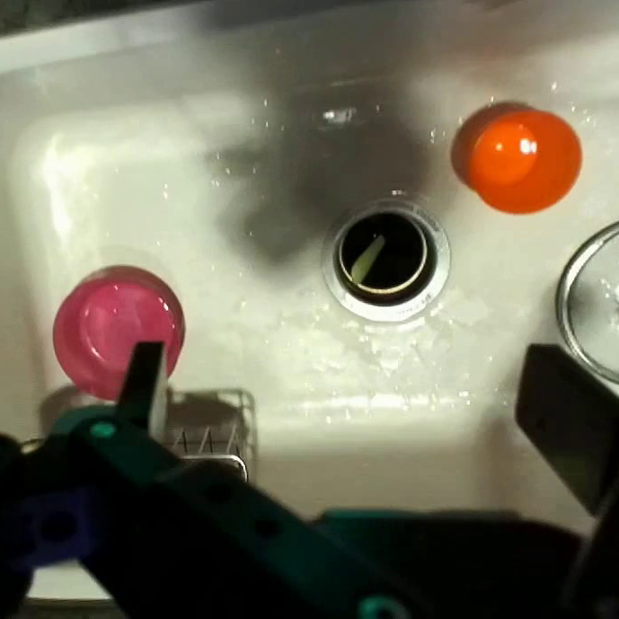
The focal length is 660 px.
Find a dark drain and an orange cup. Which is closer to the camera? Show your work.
Dark drain: pixel (386, 311), depth: about 61.2 cm
Orange cup: pixel (526, 162), depth: about 47.8 cm
Comparison: 47.8 < 61.2
Closer: orange cup
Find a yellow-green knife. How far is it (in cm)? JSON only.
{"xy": [369, 257], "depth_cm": 60.6}
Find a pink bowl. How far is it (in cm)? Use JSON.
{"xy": [116, 327], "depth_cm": 64.6}
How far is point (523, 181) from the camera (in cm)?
48.4
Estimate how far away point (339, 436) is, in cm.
63.5
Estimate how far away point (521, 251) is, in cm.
57.6
